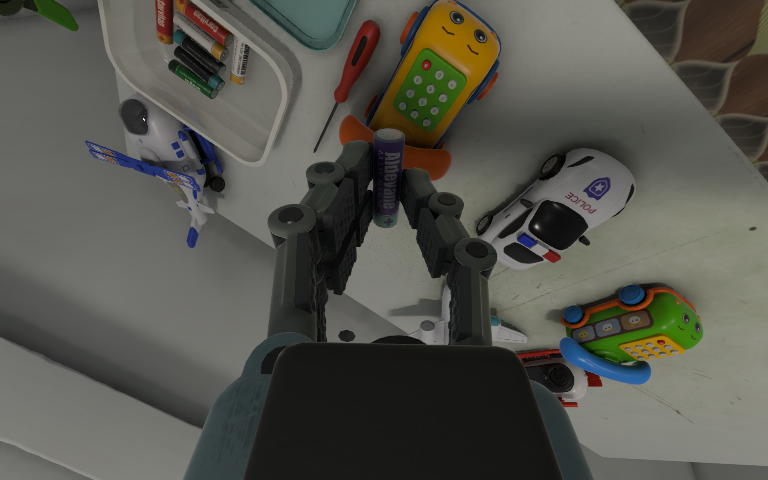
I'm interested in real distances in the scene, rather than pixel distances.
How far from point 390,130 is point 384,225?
48 mm

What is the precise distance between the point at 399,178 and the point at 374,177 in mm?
12

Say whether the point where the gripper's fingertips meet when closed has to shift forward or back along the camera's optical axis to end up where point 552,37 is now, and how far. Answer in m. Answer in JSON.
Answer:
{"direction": "forward", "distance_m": 0.072}

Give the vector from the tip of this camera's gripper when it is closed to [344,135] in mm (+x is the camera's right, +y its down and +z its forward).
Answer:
(-34, -62, 95)

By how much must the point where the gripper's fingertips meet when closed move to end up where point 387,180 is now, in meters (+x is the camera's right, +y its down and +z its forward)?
(0.000, -0.004, -0.007)

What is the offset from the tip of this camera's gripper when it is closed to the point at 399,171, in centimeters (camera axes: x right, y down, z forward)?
(0.6, -0.8, -0.8)

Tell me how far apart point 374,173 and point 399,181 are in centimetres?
1.3

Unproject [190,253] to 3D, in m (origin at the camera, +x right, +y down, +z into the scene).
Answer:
(-0.333, 0.023, 0.499)

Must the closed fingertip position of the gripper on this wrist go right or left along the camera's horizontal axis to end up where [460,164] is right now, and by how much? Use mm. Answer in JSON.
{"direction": "right", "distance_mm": 79}

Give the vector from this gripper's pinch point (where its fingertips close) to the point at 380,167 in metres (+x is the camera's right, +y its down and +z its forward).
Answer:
(-0.003, -0.009, -0.011)

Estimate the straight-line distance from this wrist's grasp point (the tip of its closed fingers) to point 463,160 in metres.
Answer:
0.19

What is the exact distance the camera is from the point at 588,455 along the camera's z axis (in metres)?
0.78

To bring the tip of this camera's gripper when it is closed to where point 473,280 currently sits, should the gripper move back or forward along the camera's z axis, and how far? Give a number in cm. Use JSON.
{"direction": "back", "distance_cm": 5.1}

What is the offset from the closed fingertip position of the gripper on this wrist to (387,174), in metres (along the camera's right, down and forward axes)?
(0.000, -0.006, -0.010)

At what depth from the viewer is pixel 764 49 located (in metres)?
0.69

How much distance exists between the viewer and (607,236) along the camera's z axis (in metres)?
0.31

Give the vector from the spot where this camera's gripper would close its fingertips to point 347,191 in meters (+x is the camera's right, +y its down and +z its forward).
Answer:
(-0.015, 0.006, -0.038)

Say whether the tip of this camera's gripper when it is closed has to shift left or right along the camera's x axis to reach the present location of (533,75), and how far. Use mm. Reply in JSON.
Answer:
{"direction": "right", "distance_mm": 120}

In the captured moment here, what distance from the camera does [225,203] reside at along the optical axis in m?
0.48

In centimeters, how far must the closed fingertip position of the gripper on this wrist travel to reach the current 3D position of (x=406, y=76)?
11.6
